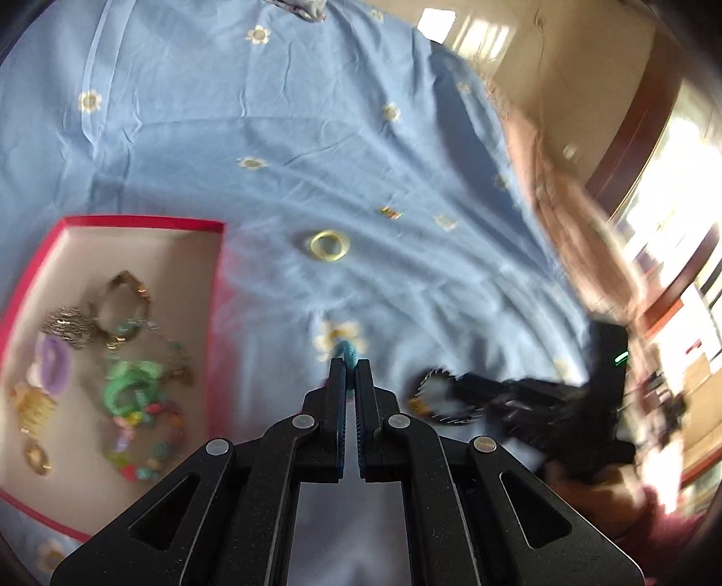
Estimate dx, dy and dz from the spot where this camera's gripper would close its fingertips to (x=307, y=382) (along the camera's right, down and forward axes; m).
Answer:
(-0.031, 0.030, 0.072)

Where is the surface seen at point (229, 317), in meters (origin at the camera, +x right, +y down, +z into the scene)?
(-0.100, 0.017, 0.219)

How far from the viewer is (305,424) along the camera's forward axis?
7.7 centimetres

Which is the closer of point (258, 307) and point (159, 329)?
point (159, 329)

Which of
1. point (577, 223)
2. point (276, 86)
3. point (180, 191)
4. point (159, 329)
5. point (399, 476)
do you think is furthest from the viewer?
point (577, 223)

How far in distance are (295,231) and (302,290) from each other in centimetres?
7.9

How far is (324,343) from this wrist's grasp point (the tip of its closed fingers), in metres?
0.106

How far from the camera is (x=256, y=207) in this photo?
0.972 ft

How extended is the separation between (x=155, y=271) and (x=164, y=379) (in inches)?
4.40

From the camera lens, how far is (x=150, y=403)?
0.472 feet

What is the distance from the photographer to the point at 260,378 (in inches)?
7.59

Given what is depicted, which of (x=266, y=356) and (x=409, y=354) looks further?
(x=409, y=354)

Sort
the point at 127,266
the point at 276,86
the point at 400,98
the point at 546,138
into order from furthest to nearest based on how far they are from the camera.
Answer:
the point at 546,138, the point at 400,98, the point at 276,86, the point at 127,266

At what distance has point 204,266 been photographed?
0.239 metres

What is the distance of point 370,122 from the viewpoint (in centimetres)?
49.6

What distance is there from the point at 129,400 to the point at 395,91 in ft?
2.284

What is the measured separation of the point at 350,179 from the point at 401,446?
434 mm

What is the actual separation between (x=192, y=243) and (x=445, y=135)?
0.636m

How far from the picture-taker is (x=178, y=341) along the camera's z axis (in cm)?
18.6

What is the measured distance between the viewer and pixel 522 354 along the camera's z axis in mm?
293

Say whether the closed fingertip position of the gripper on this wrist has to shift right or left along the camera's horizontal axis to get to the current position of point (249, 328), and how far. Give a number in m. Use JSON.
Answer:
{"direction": "left", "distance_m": 0.082}

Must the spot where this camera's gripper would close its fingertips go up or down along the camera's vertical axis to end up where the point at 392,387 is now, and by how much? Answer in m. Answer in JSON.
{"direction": "down", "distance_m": 0.041}

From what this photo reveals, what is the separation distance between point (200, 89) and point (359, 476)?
0.566 metres

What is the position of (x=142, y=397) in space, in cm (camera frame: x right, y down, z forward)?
(-13.8, 6.8, 14.1)

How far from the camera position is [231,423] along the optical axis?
0.162m

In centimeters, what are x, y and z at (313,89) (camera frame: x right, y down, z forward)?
(-6.6, -39.8, 42.5)

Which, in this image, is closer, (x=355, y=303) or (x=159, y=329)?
(x=159, y=329)
